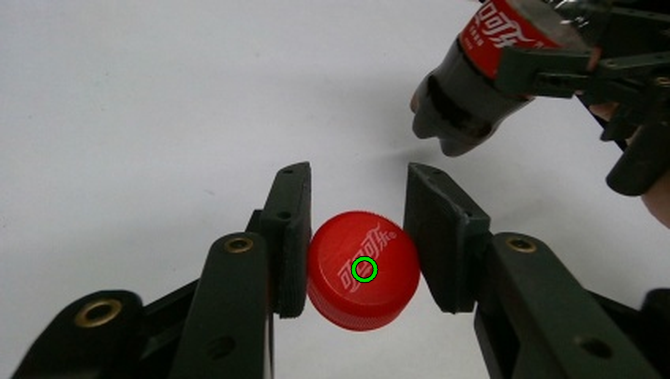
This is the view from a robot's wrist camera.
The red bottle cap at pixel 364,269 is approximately 3.0 cm in width.
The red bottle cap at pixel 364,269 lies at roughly 8.8 cm from the camera.
